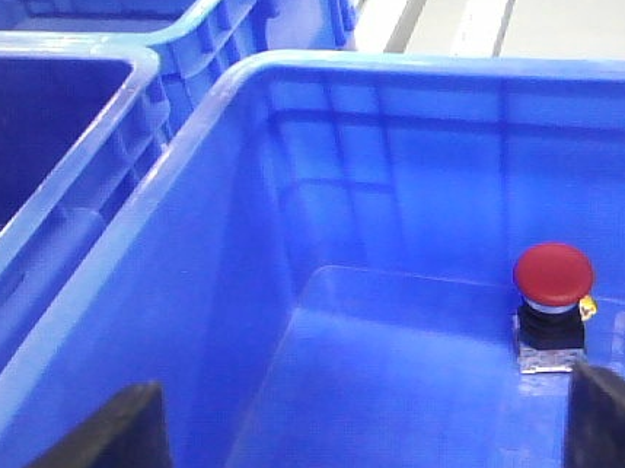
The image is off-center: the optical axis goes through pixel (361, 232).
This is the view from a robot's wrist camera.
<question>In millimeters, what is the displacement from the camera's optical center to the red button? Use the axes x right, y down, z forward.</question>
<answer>(93, 21, 345)</answer>
